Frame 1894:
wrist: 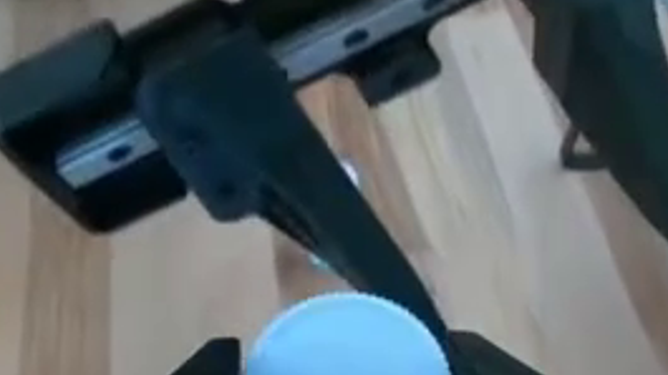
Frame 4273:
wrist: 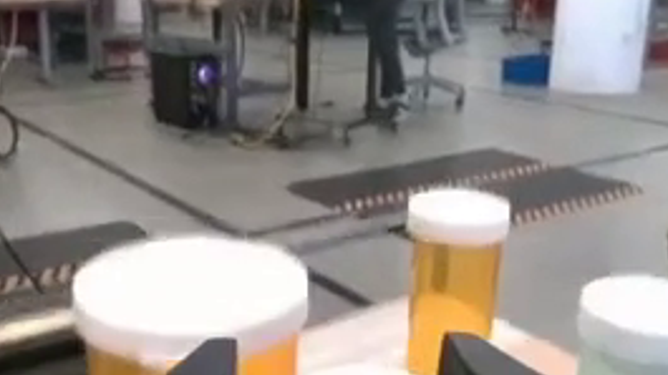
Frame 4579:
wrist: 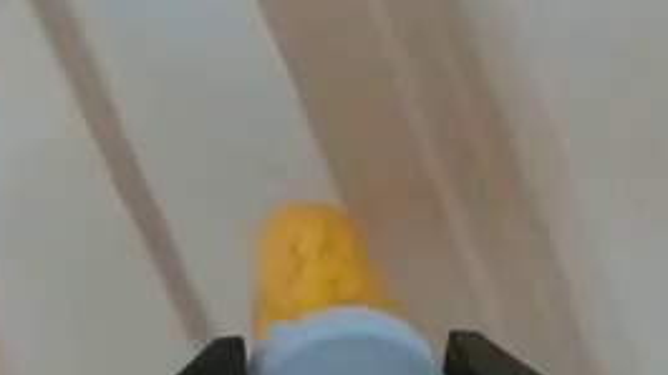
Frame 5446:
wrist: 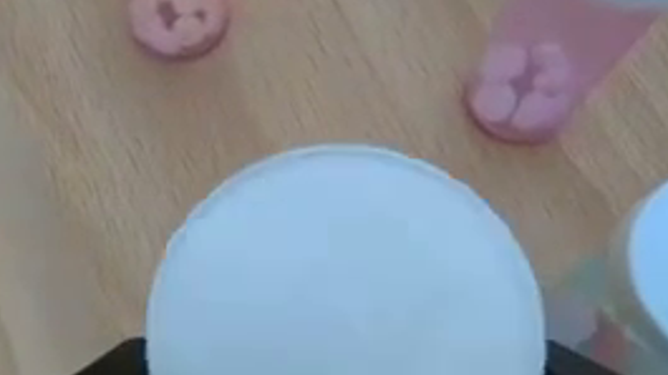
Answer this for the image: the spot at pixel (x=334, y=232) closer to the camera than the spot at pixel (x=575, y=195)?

Yes.

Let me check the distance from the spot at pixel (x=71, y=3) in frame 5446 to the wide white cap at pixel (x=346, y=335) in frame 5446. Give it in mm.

121 mm.

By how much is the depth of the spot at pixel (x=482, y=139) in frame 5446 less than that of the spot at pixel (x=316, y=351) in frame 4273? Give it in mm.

96 mm.

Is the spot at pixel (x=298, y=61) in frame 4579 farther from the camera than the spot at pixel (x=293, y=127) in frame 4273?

No.

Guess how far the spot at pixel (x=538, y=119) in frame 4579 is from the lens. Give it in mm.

160 mm.

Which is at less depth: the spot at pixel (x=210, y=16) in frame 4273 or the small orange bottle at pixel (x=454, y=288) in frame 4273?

The small orange bottle at pixel (x=454, y=288) in frame 4273.

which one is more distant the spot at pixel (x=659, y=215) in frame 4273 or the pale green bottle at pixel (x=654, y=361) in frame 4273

The spot at pixel (x=659, y=215) in frame 4273.

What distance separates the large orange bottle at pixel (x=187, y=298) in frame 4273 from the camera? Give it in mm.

147 mm.

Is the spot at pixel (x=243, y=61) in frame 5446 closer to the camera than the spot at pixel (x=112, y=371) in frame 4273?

No.

